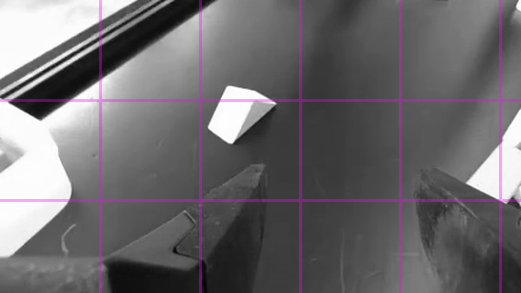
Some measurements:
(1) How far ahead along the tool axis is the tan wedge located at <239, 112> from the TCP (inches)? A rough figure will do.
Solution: ~8 inches.
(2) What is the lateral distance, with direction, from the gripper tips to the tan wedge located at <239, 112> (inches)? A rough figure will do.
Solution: Left 3 inches.
